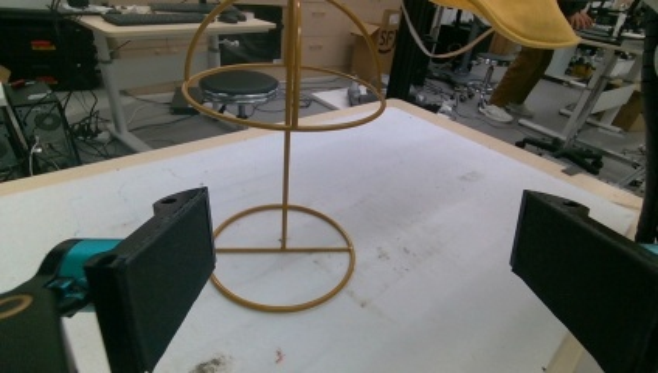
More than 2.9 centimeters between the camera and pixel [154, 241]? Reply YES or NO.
YES
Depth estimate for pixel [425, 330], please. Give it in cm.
30.8 centimeters
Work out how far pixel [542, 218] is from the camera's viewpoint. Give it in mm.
84 millimeters
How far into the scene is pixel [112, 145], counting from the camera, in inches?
69.9 inches
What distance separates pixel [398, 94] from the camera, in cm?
161.5 centimeters
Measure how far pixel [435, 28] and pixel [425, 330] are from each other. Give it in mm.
3873 millimeters
